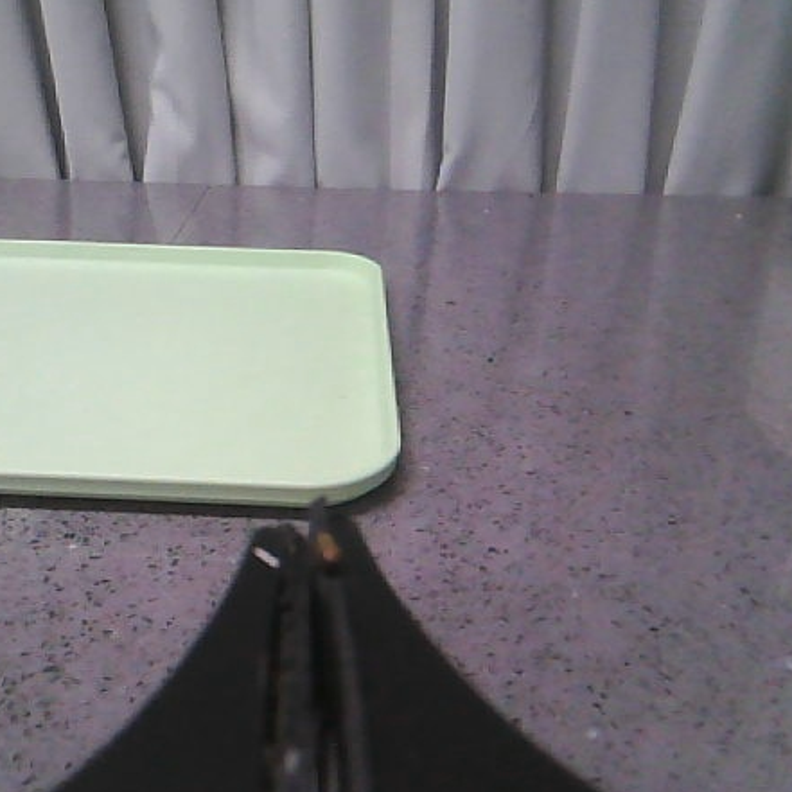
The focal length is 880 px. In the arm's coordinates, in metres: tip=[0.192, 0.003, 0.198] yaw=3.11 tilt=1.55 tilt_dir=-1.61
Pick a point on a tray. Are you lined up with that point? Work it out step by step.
Tray: pixel (60, 480)
Going straight down, the gripper lands: below the image
Gap right in the image ≈ -0.081 m
Gap up in the image ≈ 0.160 m
Image right, in the arm's axes = (cos(yaw), sin(yaw)) = (cos(3.11), sin(3.11)) = (-1.000, 0.032)
Image up, in the arm's axes = (-sin(yaw), cos(yaw)) = (-0.032, -1.000)
Move = gap right × image right + gap up × image up = -0.081 × (-1.000, 0.032) + 0.160 × (-0.032, -1.000) = (0.076, -0.163) m
Target = tip + move = (0.192, 0.003) + (0.076, -0.163) = (0.268, -0.160) m
Distance to move = √(0.076² + (-0.163)²) = 0.180 m
Lined up (within 0.02 m)? 0.180 ≥ 0.02, so no
